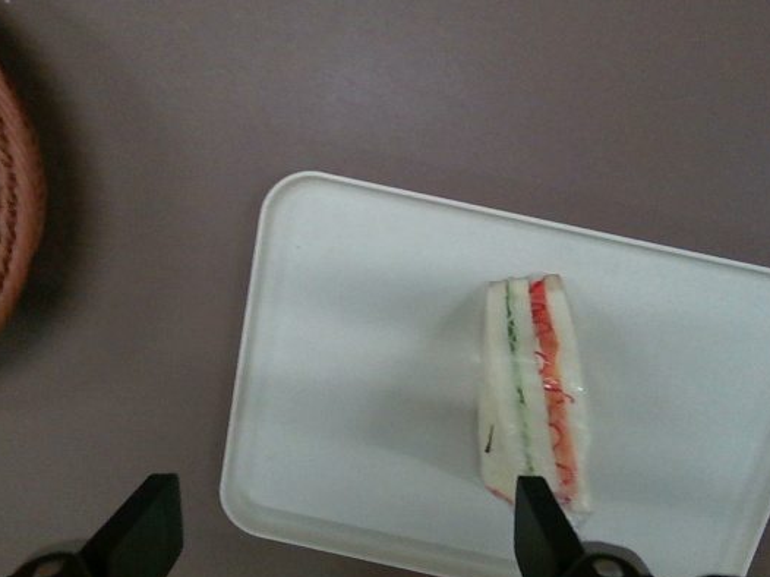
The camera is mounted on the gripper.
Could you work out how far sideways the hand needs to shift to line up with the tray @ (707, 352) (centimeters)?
22.1 cm right

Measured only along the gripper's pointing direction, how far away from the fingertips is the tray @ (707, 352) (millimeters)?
roughly 210 mm

